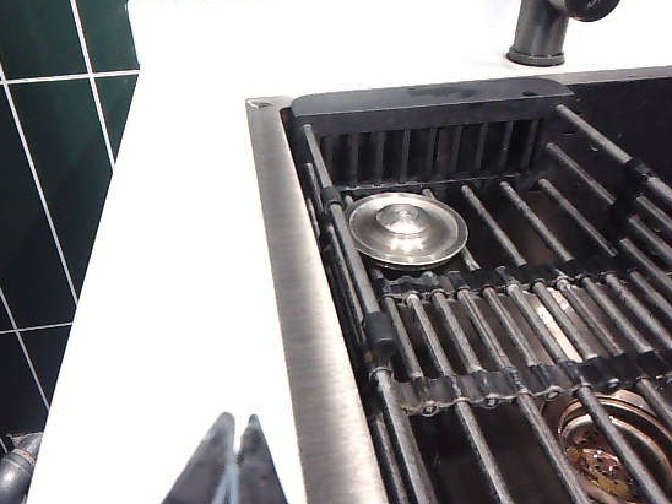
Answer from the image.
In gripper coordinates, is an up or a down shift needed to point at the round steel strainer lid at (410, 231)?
down
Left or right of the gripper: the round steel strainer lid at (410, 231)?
right
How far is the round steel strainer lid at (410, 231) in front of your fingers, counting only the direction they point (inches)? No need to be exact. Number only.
10
